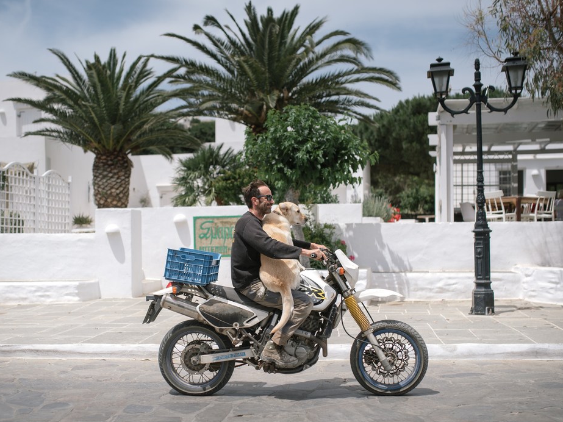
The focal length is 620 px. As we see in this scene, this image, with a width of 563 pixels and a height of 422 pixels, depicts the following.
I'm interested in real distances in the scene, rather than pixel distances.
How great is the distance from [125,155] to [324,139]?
7510 millimetres

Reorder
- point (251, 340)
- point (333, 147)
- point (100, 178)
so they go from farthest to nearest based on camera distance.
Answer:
point (100, 178), point (333, 147), point (251, 340)

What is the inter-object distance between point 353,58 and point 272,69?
234 cm

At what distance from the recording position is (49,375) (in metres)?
6.58

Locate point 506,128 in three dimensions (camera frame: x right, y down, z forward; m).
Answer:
(6.00, -2.20, 16.23)

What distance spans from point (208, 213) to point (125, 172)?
508cm

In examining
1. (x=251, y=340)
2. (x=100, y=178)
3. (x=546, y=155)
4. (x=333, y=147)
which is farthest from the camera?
(x=546, y=155)

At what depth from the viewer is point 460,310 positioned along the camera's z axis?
10.3 metres

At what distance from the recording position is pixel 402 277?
38.3ft

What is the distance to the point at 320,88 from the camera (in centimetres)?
1594

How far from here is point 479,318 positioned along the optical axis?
943cm

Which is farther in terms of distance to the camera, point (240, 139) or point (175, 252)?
point (240, 139)

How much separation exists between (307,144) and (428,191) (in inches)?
707

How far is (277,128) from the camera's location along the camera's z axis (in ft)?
37.6

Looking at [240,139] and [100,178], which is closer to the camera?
[100,178]

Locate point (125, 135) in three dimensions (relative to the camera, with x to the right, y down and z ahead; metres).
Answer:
(-4.11, -2.00, 16.35)

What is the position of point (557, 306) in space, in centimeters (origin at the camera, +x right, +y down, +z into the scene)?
(481, 167, 1060)

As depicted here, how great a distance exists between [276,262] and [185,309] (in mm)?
897

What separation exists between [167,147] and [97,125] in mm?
5256

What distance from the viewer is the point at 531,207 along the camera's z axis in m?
15.8

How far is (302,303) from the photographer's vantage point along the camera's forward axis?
5141 millimetres

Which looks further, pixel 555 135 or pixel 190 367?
pixel 555 135

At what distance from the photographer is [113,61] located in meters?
17.1
